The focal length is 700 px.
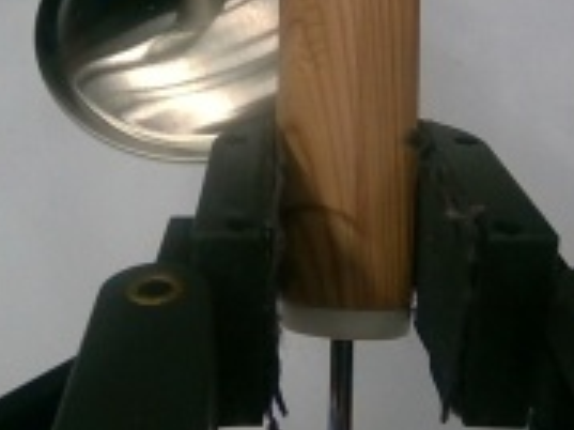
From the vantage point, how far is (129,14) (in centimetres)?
27.9

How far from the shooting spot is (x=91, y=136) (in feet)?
0.865

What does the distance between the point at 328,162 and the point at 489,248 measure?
30mm

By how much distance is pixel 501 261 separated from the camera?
7.6 cm

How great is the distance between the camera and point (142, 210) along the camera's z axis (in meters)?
0.250

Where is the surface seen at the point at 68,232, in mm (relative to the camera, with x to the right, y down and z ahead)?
(-77, 6, 248)

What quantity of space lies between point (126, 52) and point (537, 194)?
0.538 ft

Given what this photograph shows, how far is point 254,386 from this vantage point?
0.081 meters

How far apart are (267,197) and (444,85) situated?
19.7cm

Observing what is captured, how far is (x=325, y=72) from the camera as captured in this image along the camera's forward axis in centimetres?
10.0

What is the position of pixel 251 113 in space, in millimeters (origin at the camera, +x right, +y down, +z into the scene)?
(-13, -38, 260)

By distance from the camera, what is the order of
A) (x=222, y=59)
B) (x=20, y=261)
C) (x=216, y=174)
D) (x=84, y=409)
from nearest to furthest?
(x=84, y=409) < (x=216, y=174) < (x=20, y=261) < (x=222, y=59)

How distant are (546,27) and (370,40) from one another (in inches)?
7.95

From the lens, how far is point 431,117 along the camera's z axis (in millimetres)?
259

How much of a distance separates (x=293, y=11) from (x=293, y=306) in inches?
1.75

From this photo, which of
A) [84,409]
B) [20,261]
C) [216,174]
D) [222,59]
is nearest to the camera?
[84,409]

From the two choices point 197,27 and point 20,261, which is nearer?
point 20,261

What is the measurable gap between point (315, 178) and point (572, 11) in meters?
0.222

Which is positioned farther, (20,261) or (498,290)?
(20,261)

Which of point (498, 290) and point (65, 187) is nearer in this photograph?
point (498, 290)

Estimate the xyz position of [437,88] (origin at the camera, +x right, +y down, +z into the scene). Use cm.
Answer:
(5.8, -4.9, 26.4)

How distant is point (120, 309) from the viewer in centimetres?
6.9

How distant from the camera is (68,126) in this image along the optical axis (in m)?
0.266
